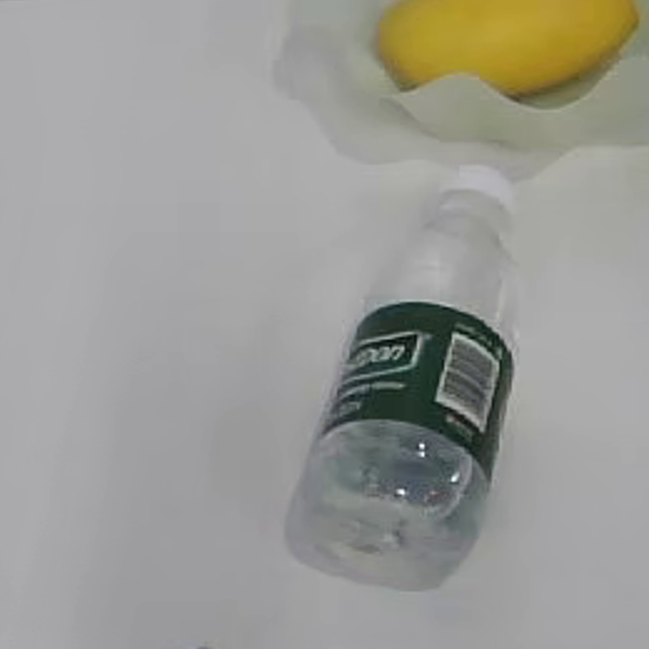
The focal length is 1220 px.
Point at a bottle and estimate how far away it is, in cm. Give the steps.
Position in the image: (390, 502)
Edges: (349, 349), (504, 405)
Span in pixels = √((504 - 349)² + (405 - 349)²) = 165 px
True span ≈ 5.4 cm
Distance from the camera = focal length · true span / span in pixels = 1220 · 5.4 / 165 = 39.9 cm
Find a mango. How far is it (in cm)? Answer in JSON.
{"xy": [527, 21], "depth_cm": 53.7}
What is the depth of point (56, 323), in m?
0.484
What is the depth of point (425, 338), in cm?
39.9
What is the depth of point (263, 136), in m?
0.561
